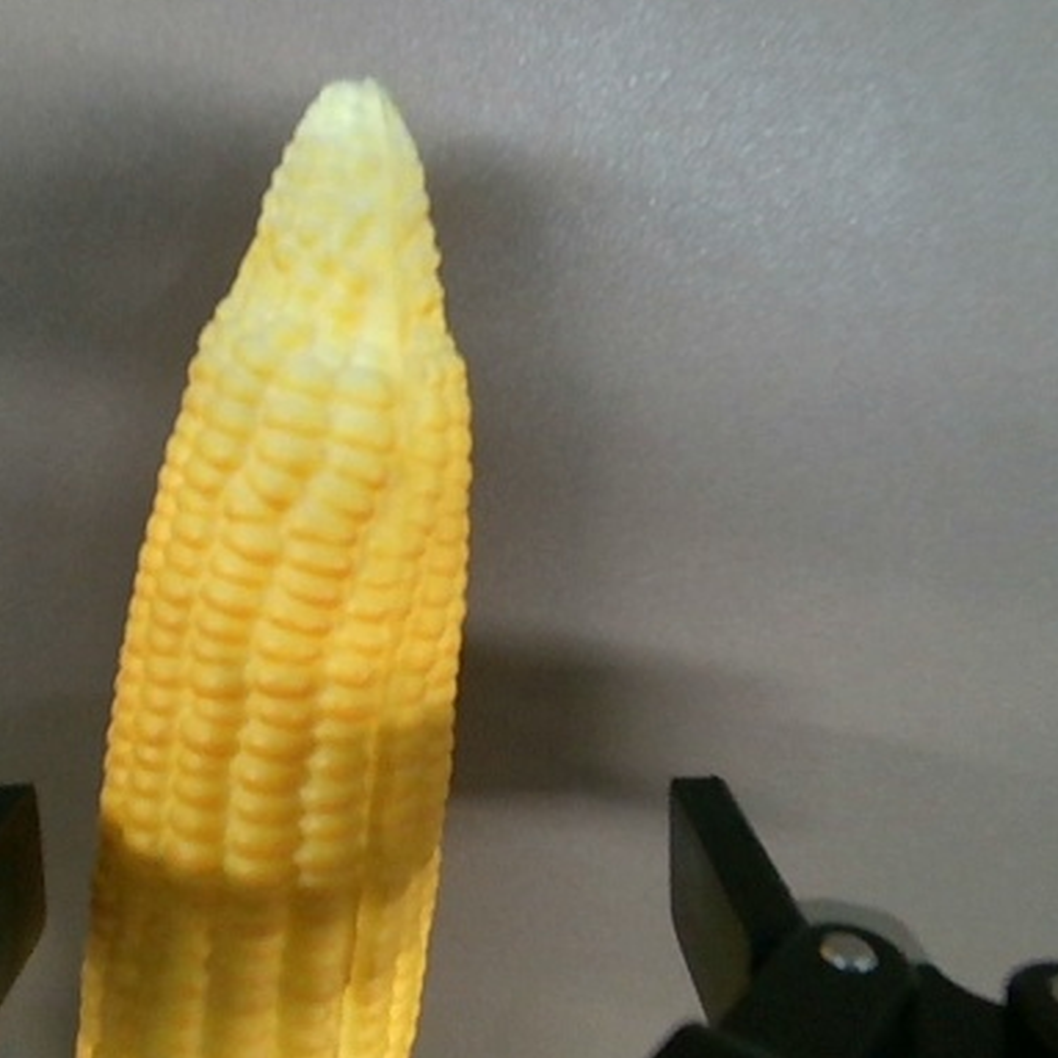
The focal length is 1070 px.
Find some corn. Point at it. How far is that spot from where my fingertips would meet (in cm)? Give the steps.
Where the fingertips would meet: at (359, 794), depth ~ 16.4 cm
Corn: at (277, 752), depth ~ 12.0 cm
Ahead = object depth - fingertip depth = 12.0 - 16.4 = -4.4 cm
Right of the fingertips ~ -0.6 cm
Down from the fingertips ~ -2.1 cm
Straight-line distance = sqrt(ahead**2 + right**2 + down**2) = sqrt((-4.4)**2 + (-0.6)**2 + (-2.1)**2) = 4.9 cm
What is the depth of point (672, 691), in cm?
16.3
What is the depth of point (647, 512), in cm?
15.7
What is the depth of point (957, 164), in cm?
14.6
